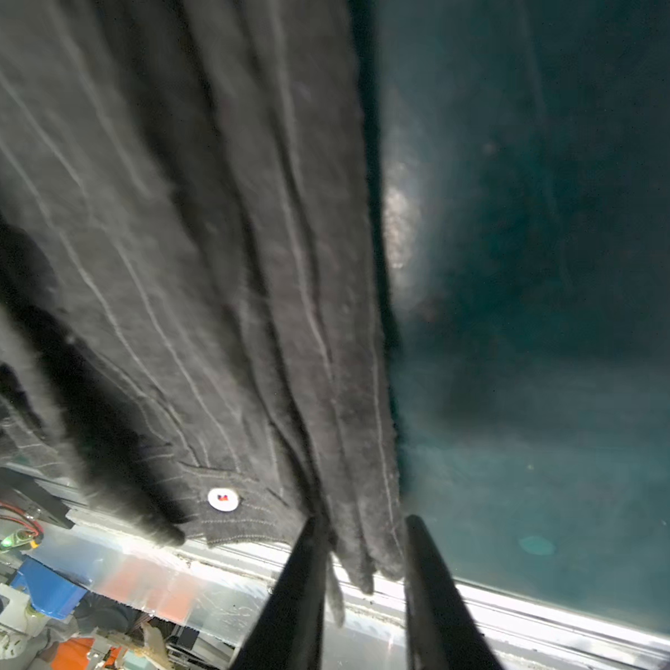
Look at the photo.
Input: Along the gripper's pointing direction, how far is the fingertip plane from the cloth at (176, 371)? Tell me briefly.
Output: The along-axis distance from the fingertips to the cloth at (176, 371) works out to 0.9 inches.
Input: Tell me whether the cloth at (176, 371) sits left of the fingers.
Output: yes
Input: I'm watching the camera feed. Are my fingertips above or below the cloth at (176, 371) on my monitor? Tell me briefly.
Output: In the frame, the fingertips are below the cloth at (176, 371).
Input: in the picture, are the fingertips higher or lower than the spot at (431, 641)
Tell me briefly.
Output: The fingertips are higher in the picture.
